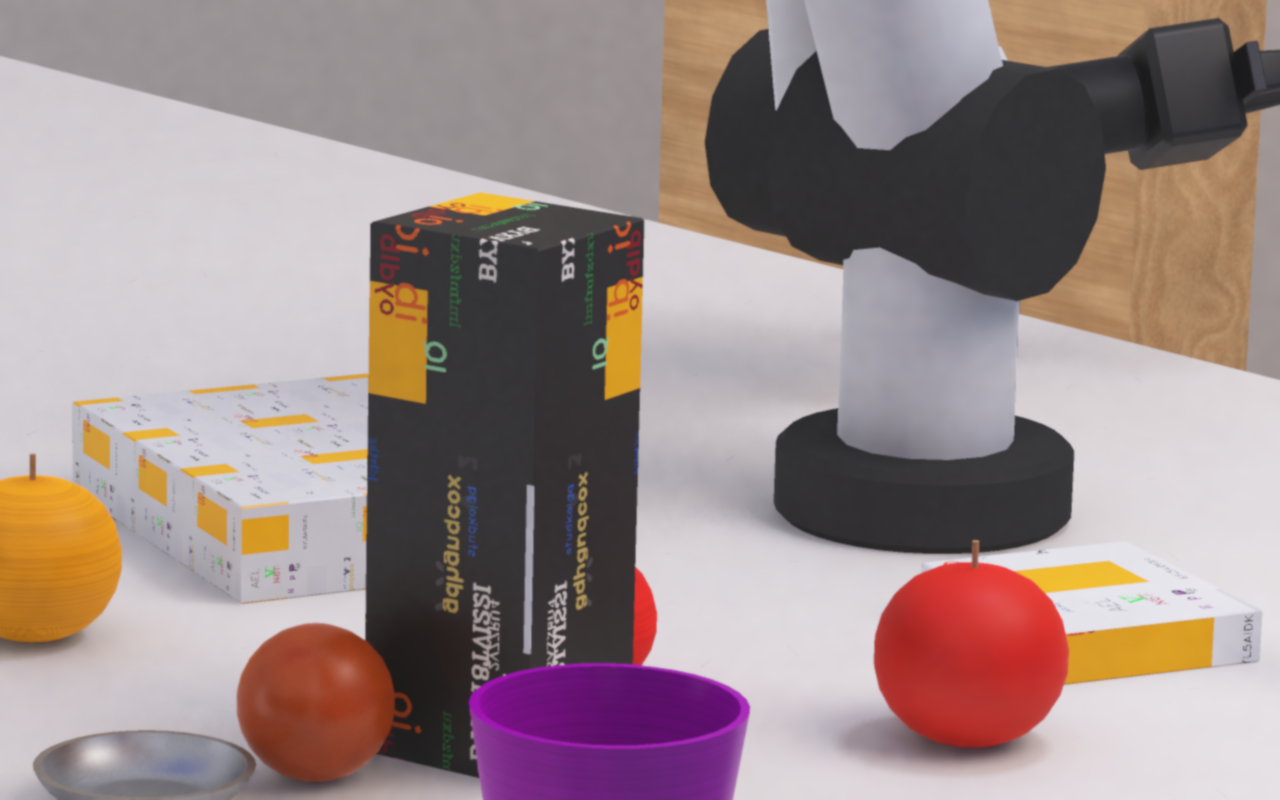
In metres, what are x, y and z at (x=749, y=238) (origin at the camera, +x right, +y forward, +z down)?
(0.082, 3.764, -0.121)

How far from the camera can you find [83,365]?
7.848 ft

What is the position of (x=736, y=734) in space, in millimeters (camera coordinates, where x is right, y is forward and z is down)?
(30, 1582, 105)

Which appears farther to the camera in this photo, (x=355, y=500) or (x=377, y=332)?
(x=355, y=500)

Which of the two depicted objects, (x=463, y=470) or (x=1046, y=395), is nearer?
(x=463, y=470)

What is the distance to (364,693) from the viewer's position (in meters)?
1.77

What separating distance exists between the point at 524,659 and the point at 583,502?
61mm

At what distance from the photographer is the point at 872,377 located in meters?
2.12

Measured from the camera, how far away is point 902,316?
2110 millimetres

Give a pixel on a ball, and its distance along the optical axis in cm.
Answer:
(315, 702), 176.5 cm

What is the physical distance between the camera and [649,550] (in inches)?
82.79

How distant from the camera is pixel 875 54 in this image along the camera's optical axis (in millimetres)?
2061

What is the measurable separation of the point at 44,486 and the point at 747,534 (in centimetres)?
33.7

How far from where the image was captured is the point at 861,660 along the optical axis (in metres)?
1.96

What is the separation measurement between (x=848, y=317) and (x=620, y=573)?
340 millimetres

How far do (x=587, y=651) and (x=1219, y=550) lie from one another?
0.41 m

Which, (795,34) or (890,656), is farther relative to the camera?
(795,34)

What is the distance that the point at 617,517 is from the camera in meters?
1.82
